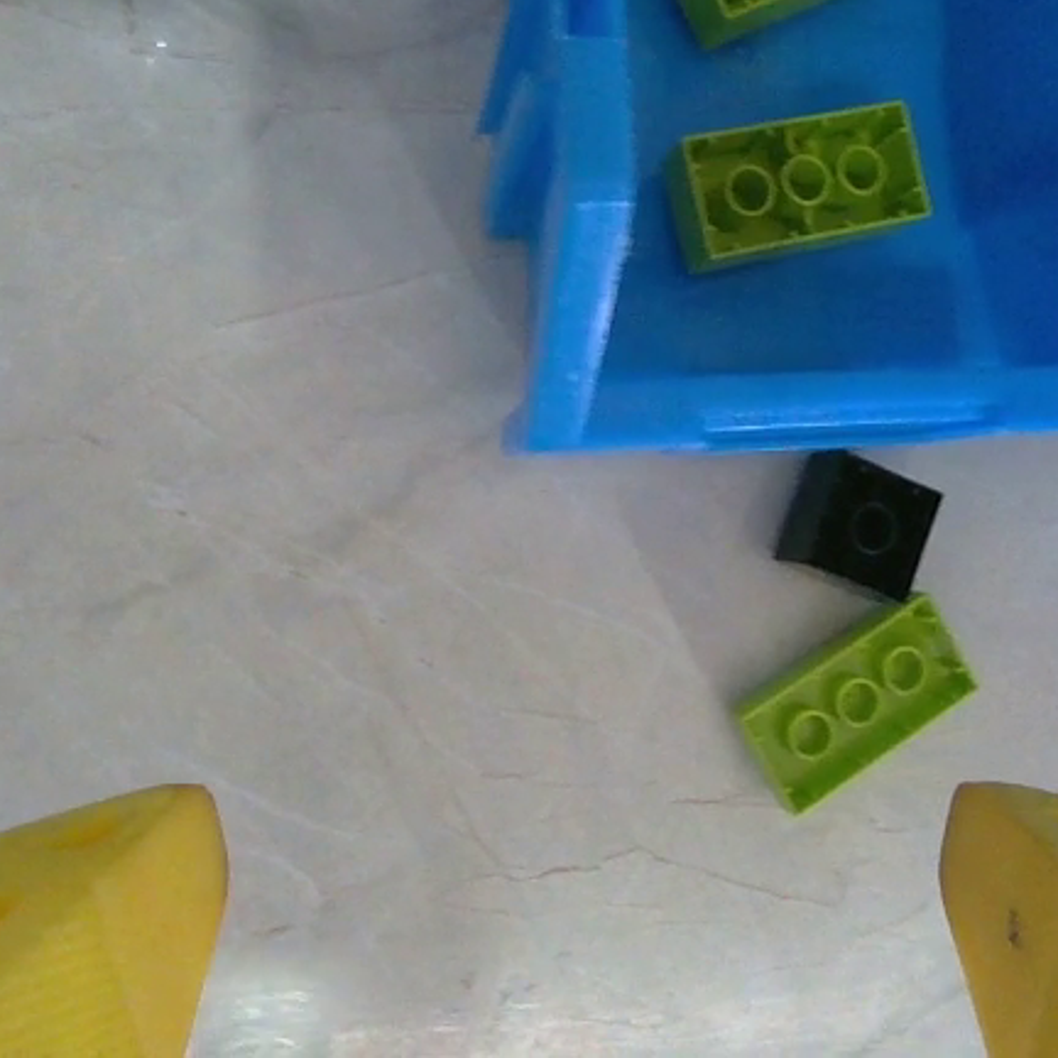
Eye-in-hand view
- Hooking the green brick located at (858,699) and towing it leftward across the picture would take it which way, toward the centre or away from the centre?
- toward the centre
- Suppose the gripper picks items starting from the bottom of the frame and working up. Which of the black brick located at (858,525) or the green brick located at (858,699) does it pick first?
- the green brick
